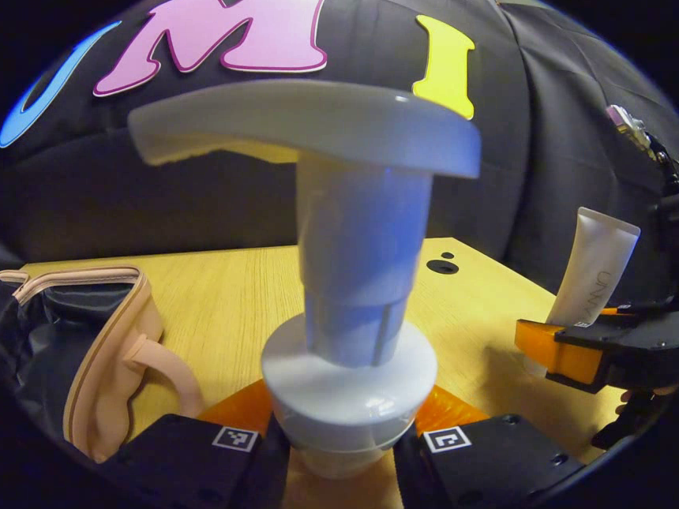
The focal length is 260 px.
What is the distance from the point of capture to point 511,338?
226 mm

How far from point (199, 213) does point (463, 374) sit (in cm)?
41.0

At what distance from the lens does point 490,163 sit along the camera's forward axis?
44.7cm

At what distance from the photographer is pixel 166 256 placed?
356 millimetres

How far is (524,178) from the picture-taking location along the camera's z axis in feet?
1.672

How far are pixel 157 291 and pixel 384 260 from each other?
345mm

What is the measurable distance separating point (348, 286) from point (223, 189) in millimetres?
347

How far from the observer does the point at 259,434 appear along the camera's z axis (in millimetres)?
67

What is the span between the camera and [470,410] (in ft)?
0.256

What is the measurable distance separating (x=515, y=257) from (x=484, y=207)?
23.8 centimetres

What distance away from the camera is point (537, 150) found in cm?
45.6

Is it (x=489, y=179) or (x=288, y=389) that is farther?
(x=489, y=179)

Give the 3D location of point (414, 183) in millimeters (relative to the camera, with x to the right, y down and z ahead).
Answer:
(15, -16, 46)

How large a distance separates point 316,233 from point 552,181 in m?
0.716

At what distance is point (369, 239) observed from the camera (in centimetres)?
5.0

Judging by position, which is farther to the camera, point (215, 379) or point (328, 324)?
point (215, 379)

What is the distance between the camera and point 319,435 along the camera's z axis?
5.9 cm

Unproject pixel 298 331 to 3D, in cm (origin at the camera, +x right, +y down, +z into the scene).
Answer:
(-1.4, 3.0, 8.3)

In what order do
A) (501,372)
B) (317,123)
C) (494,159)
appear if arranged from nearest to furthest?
1. (317,123)
2. (501,372)
3. (494,159)

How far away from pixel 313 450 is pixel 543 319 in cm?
34.5

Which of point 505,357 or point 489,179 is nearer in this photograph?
point 505,357

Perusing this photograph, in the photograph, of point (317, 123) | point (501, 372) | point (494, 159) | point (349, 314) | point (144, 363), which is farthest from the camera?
point (494, 159)

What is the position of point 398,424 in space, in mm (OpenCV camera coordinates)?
(18, 60, 61)
